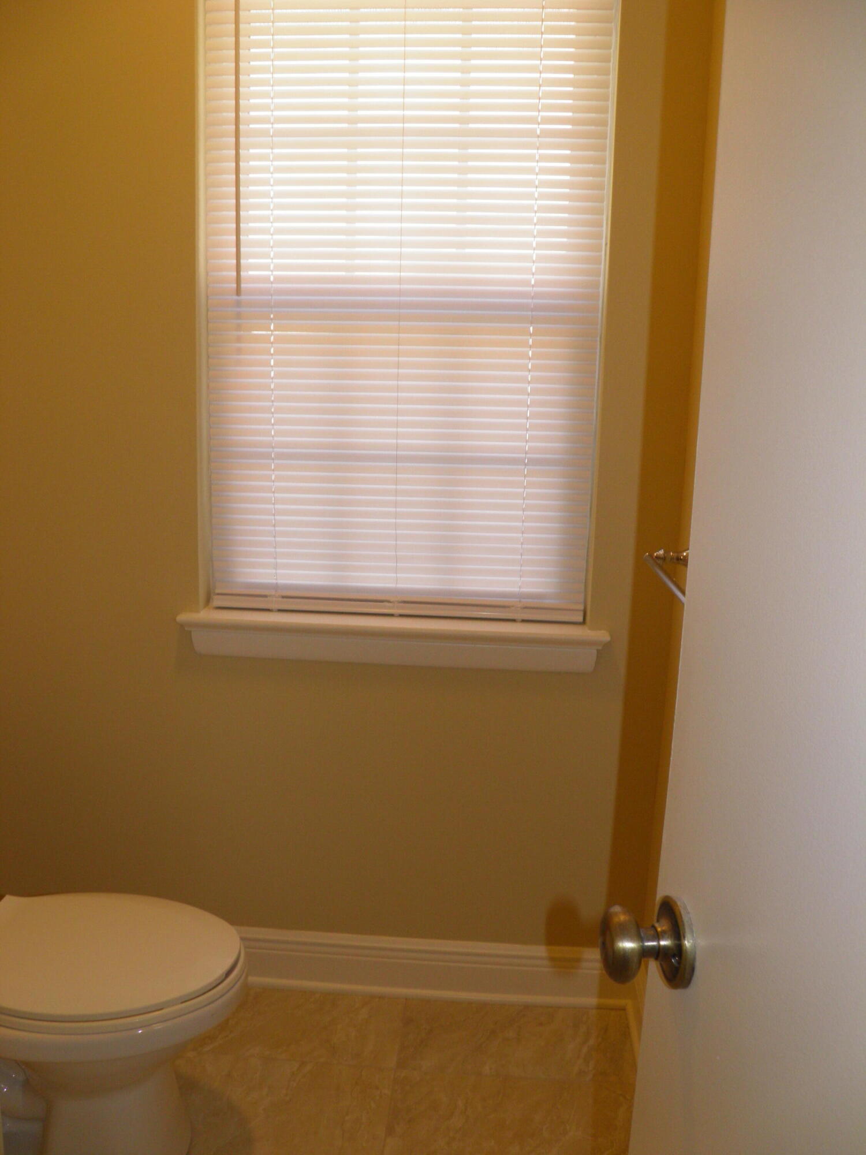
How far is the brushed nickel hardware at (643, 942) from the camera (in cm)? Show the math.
Edge pixels: (599, 941), (694, 941)
Physical size ~ 7.1 cm
Size in the image = 694 - 599 = 95 px
Focal length ~ 930 px
Distance = focal length * physical size / size in the image = 930 * 7.1 / 95 = 69.5 cm
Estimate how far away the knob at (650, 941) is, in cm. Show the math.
Edge pixels: (599, 943), (694, 943)
Physical size ~ 7.1 cm
Size in the image = 694 - 599 = 95 px
Distance = focal length * physical size / size in the image = 930 * 7.1 / 95 = 69.5 cm
